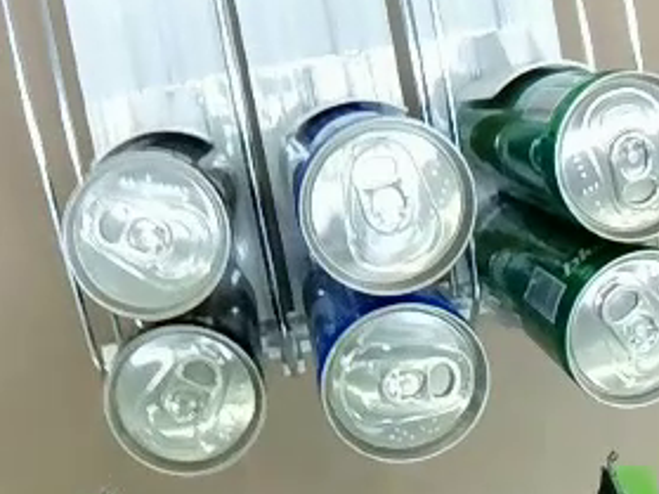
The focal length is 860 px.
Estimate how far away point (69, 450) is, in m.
0.405
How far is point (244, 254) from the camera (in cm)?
37.8
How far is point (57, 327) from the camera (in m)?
0.391
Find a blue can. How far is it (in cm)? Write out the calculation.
Position in the image: (405, 377)
Opposite edges: (317, 365), (487, 365)
Apparent size = 487 - 317 = 170 px
Real size: about 5.2 cm
Depth = focal length * real size / apparent size = 860 * 5.2 / 170 = 26.3 cm
